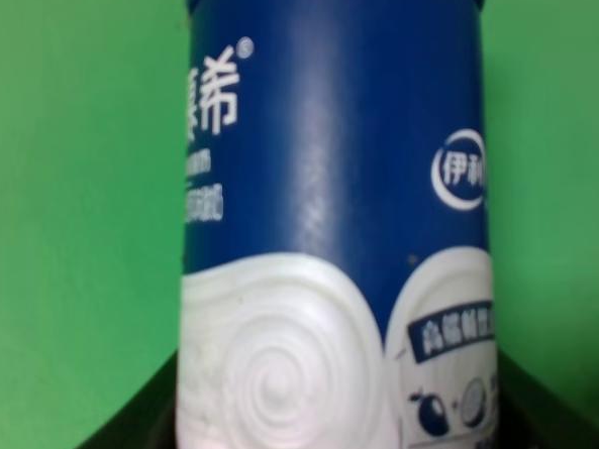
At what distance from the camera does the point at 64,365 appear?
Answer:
13.9 centimetres
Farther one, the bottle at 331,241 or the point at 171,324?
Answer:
The point at 171,324
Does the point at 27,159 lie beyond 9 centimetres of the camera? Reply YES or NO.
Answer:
YES
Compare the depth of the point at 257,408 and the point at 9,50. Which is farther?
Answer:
The point at 9,50
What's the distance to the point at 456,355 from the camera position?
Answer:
8.0 centimetres
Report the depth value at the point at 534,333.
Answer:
14.0 centimetres
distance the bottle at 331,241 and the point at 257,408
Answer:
2.2 centimetres
